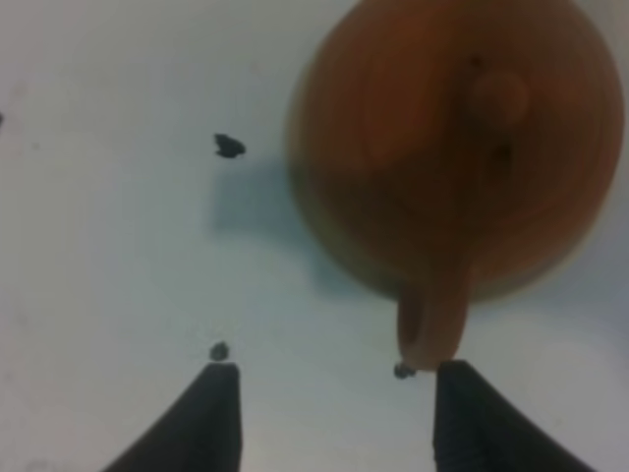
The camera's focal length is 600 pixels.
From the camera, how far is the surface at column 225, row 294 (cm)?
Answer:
21.5 centimeters
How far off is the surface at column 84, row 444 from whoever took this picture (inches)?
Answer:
3.5 inches
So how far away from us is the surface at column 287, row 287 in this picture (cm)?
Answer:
21.5 centimeters
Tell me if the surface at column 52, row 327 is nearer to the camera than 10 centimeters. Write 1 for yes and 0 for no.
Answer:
0
